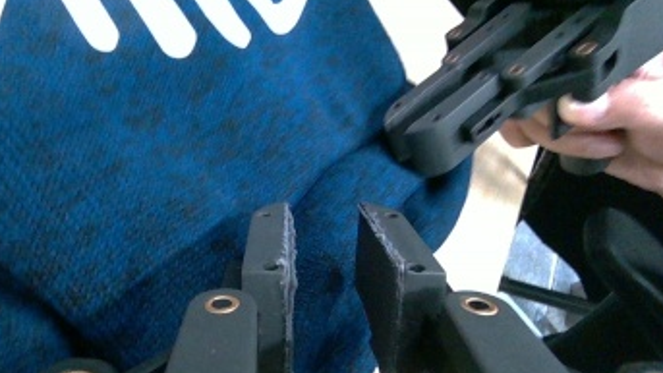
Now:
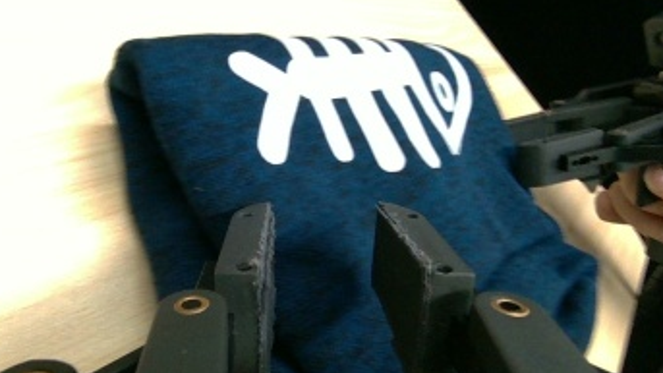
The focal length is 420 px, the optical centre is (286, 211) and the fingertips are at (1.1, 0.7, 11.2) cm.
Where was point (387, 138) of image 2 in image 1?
[172, 13]
